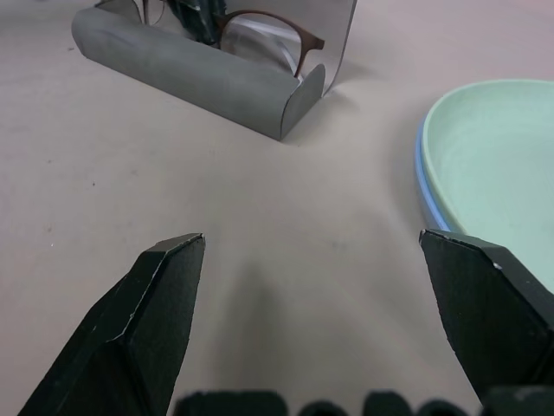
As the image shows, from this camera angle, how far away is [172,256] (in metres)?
0.078

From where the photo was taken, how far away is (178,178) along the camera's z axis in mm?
164

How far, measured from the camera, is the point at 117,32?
0.648 feet

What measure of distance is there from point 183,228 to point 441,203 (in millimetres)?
105

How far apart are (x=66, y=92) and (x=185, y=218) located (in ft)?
0.399

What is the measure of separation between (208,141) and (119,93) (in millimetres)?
69

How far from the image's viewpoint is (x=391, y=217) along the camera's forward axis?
0.160 metres

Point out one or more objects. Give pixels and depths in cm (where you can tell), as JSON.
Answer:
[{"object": "glasses", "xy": [260, 39]}, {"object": "open grey case", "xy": [195, 78], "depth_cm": 18.4}]

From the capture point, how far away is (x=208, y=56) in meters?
0.183

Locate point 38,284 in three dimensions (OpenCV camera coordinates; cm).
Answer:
(-8.7, 2.9, 12.6)

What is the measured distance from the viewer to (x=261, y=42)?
224mm

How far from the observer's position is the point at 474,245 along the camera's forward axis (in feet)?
0.256

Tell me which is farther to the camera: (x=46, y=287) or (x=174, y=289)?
(x=46, y=287)

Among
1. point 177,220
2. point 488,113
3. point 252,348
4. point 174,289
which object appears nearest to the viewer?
point 174,289

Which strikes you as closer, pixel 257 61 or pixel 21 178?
pixel 21 178

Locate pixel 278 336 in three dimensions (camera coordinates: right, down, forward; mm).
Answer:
(2, 45, 120)

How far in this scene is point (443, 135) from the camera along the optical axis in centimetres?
17.7

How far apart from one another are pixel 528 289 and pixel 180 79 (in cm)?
18.2
